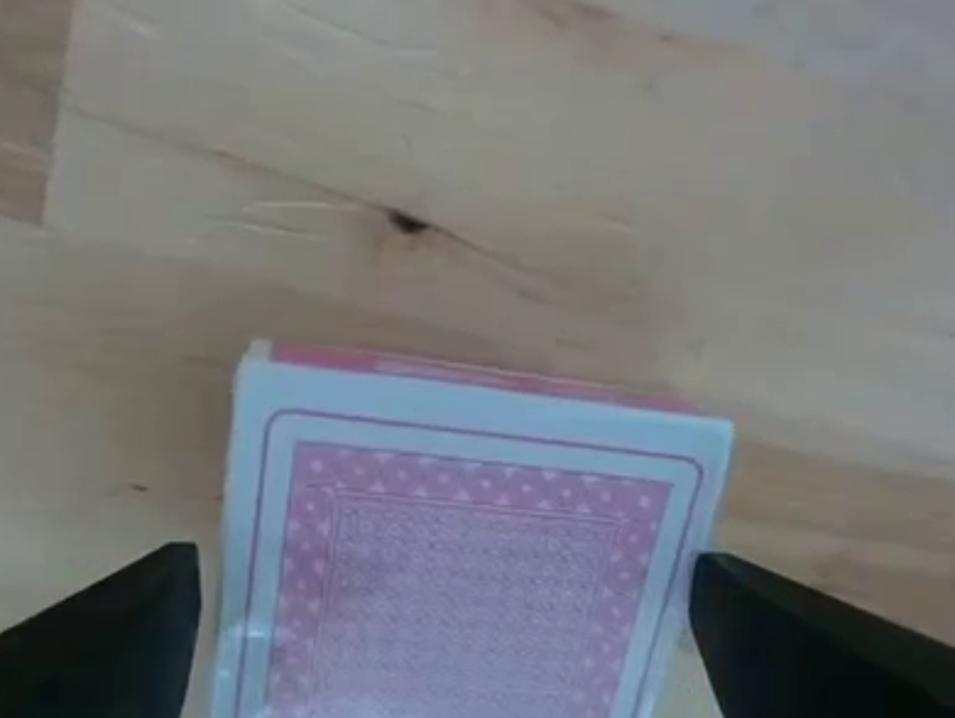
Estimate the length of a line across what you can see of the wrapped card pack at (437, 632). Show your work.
True span ≈ 6.4 cm
Opposite edges: (220, 611), (666, 655)
Span in the image = √((666 − 220)² + (655 − 611)²) = 448 px
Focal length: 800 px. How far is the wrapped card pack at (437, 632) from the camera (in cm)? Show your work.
Distance from the camera = focal length × true span / span in the image = 800 × 6.4 / 448 = 11.4 cm
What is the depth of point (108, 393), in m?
0.117
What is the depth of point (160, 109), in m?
0.106
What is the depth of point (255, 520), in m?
0.104
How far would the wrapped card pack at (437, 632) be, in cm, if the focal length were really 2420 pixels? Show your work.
Distance from the camera = focal length × true span / span in the image = 2420 × 6.4 / 448 = 34.6 cm
